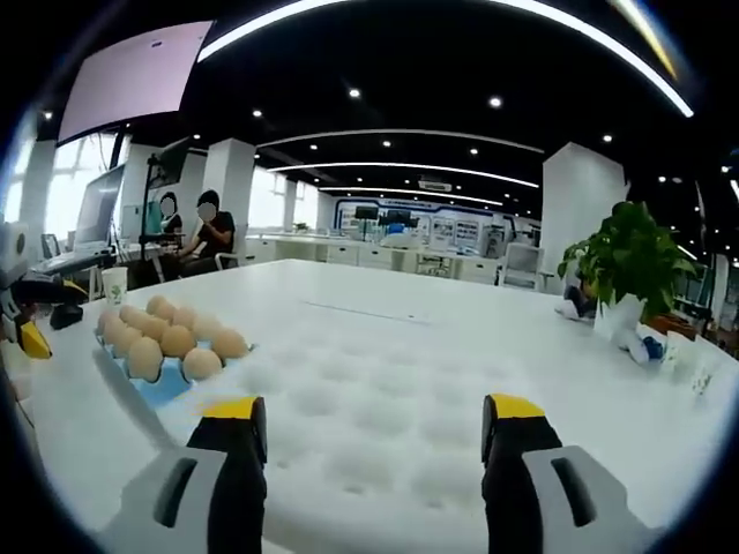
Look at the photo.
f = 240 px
How much distance separates the camera from point (x=335, y=194)?
I'd say 221.0 inches.
Which one is deeper in the image, point (x=170, y=293) or point (x=567, y=169)?
The more distant is point (x=567, y=169).
How much distance lies between point (x=335, y=194) and point (x=543, y=306), point to point?
Around 222.5 inches.
which one closer to camera, point (x=306, y=266) or point (x=543, y=306)?
The closer one is point (x=543, y=306).
camera to point (x=315, y=457) distance pls
That's 5.4 inches.
